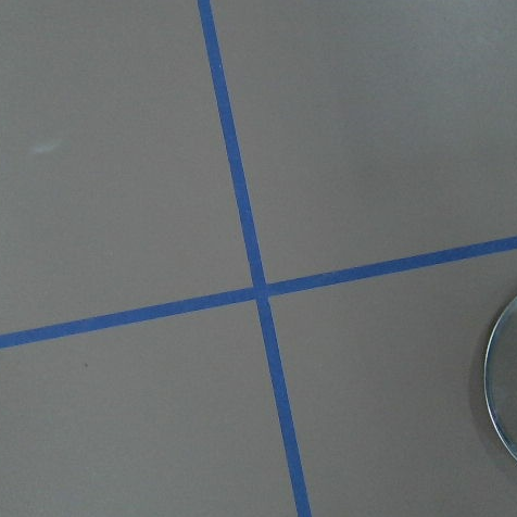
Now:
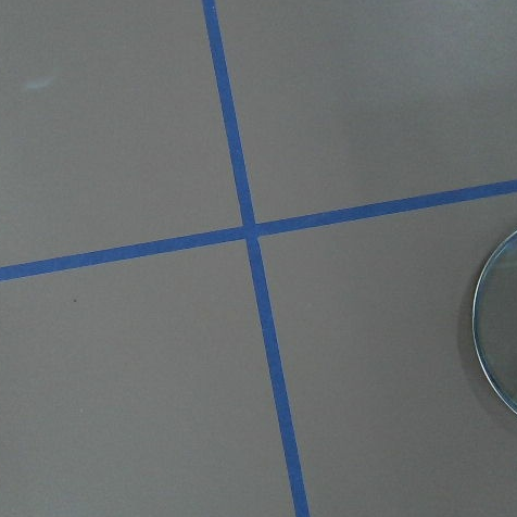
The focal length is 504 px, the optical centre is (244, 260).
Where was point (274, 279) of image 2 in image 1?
[285, 340]
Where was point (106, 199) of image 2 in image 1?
[116, 262]
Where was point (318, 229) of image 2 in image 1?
[329, 288]
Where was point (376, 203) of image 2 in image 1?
[386, 261]
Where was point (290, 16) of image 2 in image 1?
[296, 72]
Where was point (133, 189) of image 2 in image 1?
[142, 251]
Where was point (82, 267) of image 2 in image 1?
[92, 332]
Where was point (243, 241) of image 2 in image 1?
[254, 302]
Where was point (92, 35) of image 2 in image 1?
[98, 95]
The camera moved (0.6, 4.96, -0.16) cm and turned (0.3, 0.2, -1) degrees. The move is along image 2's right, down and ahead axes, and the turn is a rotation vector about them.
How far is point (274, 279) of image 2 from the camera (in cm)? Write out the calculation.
Match in image 1: (285, 340)
Lens distortion: small
With the camera's turn undone = (285, 340) rotated by (-0.3, -0.2, 1) degrees = (282, 343)
Parallax in y = 343 - 279 = 64 px
Pixels from centre = 343 - 260 = 83 px
Depth = (focal length * move down - pixels from centre * move ahead) / parallax = (504 * 4.96 - 83 * (-0.16)) / 64 = (2499.84 - (-13.28)) / 64 = 2513.12 / 64 = 39.3 cm
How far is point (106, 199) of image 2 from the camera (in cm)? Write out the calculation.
Match in image 1: (116, 262)
Lens distortion: small
With the camera's turn undone = (116, 262) rotated by (-0.3, -0.2, 1) degrees = (114, 262)
Parallax in y = 262 - 199 = 63 px
Pixels from centre = 262 - 260 = 2 px
Depth = (focal length * move down - pixels from centre * move ahead) / parallax = (504 * 4.96 - 2 * (-0.16)) / 63 = (2499.84 - (-0.32)) / 63 = 2500.16 / 63 = 39.7 cm
